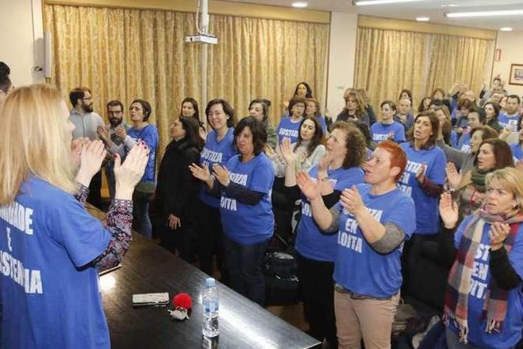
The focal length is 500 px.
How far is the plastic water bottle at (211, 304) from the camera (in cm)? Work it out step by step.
Opposite edges: (208, 277), (211, 338)
Real span ≈ 24.6 cm
Span in pixels = √((211 − 208)² + (338 − 277)²) = 61 px
Depth = focal length × real span / span in pixels = 500 × 24.6 / 61 = 201.6 cm
